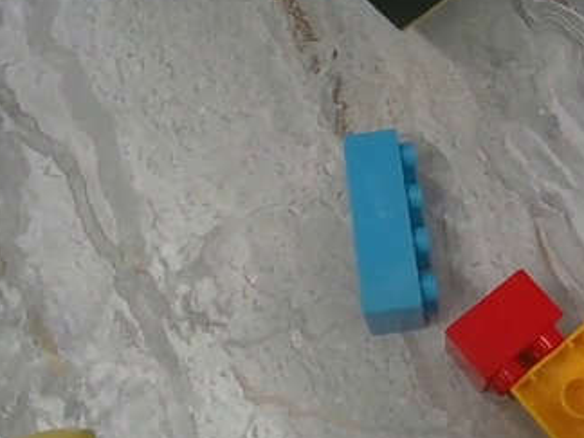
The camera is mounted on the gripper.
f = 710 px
the red brick at [501, 330] distance from viewpoint = 20.8 centimetres.
nearer the camera, pixel [172, 282] or the blue bar brick at [392, 228] = The blue bar brick at [392, 228].
pixel [242, 78] depth (from camera) = 29.8 centimetres.
spatial distance the red brick at [501, 330] to the blue bar brick at [392, 228] = 4.8 centimetres.
direct distance pixel [172, 282]–pixel [491, 38] = 16.0 centimetres.
